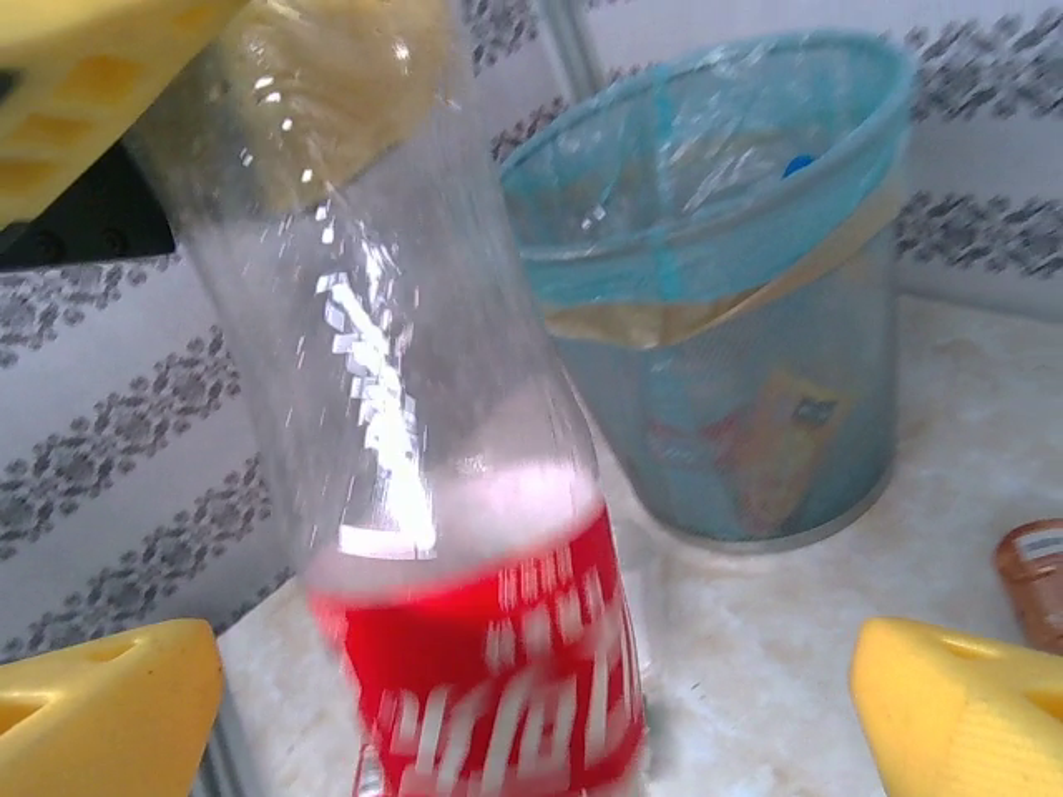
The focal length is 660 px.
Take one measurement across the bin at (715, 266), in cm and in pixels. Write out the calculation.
Actual size ≈ 35.9 cm
Edges: (686, 536), (712, 47)
Apparent size = sqrt((712 - 686)^2 + (536 - 47)^2) = 490 px
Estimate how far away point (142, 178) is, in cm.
14.7
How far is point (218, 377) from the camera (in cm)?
63.5
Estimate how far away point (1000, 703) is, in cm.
6.7
